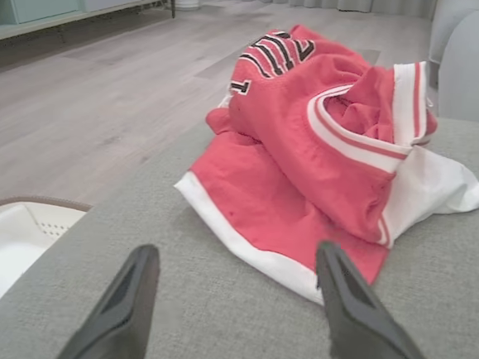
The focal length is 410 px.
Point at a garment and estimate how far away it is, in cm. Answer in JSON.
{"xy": [313, 172], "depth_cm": 28.0}
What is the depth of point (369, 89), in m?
0.32
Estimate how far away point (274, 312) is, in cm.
23.5
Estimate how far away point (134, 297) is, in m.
0.09
